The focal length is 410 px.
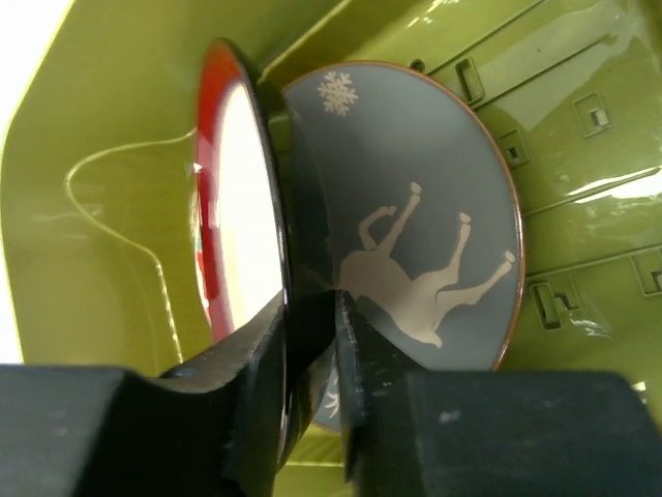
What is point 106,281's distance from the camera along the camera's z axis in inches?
12.28

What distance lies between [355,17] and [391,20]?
0.021 metres

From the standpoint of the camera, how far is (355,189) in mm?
231

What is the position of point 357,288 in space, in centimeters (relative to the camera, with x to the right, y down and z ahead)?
(1.5, 1.9, 23.6)

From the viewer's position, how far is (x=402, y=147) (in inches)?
8.25

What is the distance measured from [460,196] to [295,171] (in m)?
0.097

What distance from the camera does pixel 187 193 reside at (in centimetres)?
35.3

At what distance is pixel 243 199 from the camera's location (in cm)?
23.4

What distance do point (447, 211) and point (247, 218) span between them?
11.0cm

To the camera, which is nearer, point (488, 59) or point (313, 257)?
point (313, 257)

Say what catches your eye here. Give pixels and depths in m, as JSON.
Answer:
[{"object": "deer", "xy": [389, 284], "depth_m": 0.222}]

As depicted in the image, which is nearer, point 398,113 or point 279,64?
point 398,113

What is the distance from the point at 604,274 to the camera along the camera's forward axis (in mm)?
184

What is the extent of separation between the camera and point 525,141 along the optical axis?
0.656ft

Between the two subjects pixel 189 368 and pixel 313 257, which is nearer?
pixel 189 368

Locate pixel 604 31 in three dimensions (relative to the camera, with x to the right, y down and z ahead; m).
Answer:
(0.119, -0.097, 0.174)

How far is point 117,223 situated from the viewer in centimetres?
31.9

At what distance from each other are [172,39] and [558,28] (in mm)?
200
